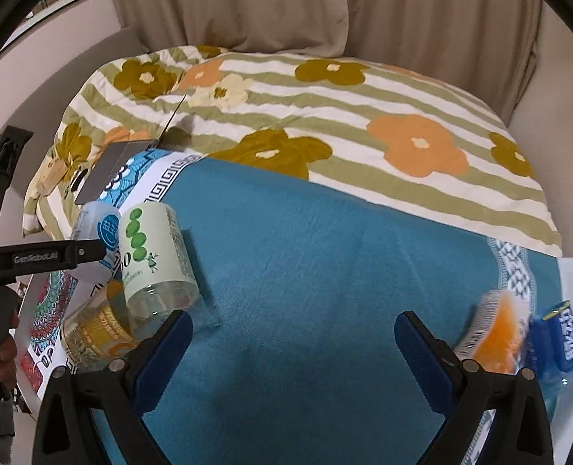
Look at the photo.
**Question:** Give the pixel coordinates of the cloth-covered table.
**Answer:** (330,276)

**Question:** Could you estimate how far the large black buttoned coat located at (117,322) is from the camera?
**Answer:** I can't see the large black buttoned coat here.

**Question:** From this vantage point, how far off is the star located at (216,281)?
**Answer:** The camera can't see the star from here.

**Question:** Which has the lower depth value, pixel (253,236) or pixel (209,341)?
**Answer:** Pixel (209,341)

